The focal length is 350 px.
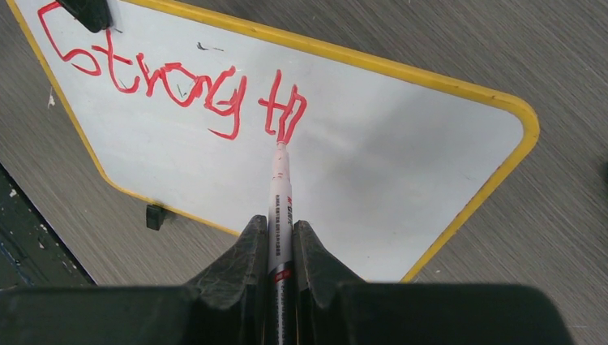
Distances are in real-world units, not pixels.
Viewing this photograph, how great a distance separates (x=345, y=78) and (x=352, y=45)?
184 mm

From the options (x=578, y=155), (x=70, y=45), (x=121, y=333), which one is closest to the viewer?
(x=121, y=333)

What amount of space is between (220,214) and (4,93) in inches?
12.28

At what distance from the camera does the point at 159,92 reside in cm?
22.0

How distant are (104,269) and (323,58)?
13.80 inches

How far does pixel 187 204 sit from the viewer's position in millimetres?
314

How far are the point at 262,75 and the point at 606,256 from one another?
0.336m

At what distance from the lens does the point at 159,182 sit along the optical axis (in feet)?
0.985

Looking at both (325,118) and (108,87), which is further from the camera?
(108,87)

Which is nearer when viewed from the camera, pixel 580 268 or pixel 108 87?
pixel 108 87

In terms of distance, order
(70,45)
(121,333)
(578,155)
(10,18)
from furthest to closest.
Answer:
(10,18), (578,155), (70,45), (121,333)

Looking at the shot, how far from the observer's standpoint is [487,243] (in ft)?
1.064

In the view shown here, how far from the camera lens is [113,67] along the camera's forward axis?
0.713 ft

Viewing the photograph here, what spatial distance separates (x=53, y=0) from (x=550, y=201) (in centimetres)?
40.1

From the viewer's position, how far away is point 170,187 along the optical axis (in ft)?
0.990

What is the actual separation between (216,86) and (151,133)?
0.086m

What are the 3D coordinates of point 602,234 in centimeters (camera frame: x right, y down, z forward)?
(26.0, 5.4, 31.2)

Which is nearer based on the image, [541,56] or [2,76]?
[541,56]

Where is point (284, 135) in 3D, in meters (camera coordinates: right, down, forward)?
(-0.012, -0.022, 0.211)

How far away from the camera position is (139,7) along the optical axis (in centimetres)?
17.8

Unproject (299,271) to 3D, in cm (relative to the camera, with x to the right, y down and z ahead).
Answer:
(-0.1, 2.7, 9.3)

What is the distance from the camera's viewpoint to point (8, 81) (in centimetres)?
38.7

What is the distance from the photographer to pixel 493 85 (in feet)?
1.053
